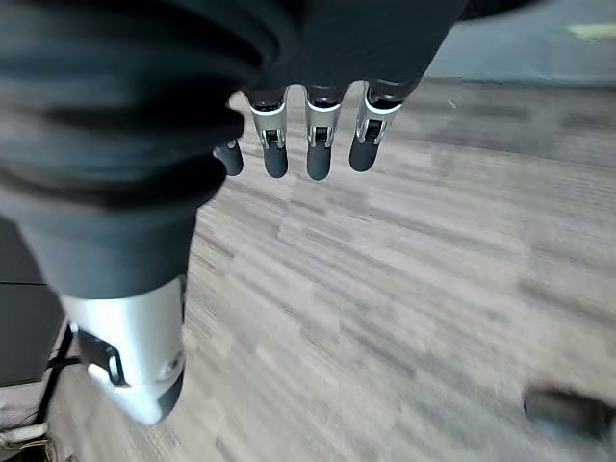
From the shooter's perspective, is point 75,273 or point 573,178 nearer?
point 75,273

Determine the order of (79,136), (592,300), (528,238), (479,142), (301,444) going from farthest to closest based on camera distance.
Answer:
(301,444) → (479,142) → (528,238) → (592,300) → (79,136)

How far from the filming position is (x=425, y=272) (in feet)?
1.924

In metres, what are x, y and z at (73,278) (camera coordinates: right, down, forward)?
(-0.045, 0.007, 0.063)

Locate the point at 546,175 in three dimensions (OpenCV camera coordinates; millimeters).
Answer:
(417, -115, 501)

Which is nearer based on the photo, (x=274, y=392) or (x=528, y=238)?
(x=528, y=238)

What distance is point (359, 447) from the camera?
24.01 inches

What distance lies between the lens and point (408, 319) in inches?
23.31

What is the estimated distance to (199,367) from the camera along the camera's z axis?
0.930 metres

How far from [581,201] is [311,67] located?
0.589 meters

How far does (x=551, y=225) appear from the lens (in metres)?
0.488

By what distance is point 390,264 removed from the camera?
2.064 ft

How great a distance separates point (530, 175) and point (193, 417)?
102.1cm

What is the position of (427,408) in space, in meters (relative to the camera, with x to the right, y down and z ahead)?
(0.242, 0.294, 0.549)

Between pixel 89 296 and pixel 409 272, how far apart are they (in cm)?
60.6

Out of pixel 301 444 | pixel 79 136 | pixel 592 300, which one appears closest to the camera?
pixel 79 136

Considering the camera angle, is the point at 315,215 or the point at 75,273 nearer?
the point at 75,273

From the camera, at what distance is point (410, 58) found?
0.273 ft

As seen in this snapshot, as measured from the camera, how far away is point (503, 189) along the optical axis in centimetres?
53.3

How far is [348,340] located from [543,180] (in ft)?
1.494

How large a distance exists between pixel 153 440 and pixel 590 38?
4.643ft

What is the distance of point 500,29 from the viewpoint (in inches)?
17.73

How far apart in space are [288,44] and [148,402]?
0.342ft
